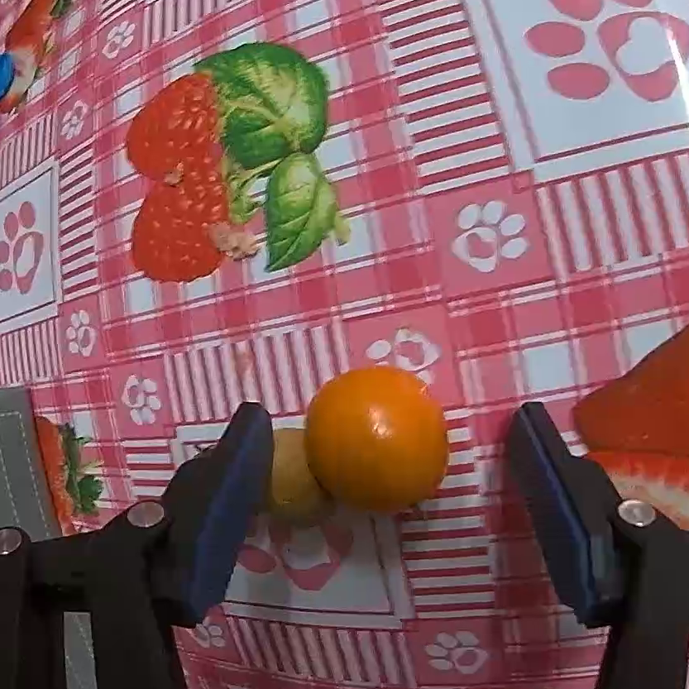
Q: What's the grasp width for the small orange at (376, 433)?
A: 33 mm.
Q: Camera distance of the small orange at (376, 433)?
A: 111 mm.
